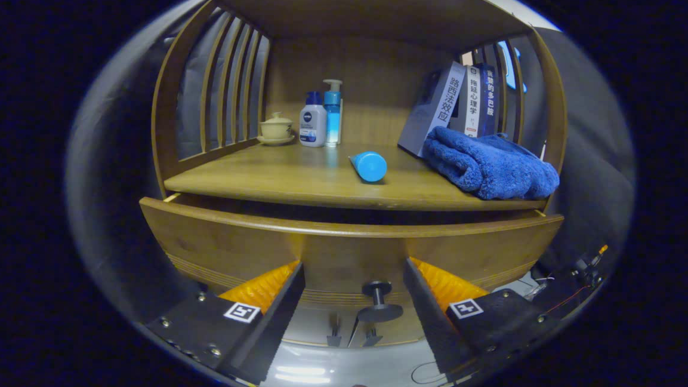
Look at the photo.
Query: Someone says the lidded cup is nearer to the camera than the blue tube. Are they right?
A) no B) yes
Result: A
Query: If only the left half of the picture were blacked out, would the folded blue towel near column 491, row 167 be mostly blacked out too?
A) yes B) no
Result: B
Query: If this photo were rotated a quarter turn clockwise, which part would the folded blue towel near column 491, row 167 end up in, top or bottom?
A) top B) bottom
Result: B
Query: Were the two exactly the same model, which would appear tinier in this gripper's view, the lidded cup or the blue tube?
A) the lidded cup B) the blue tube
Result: A
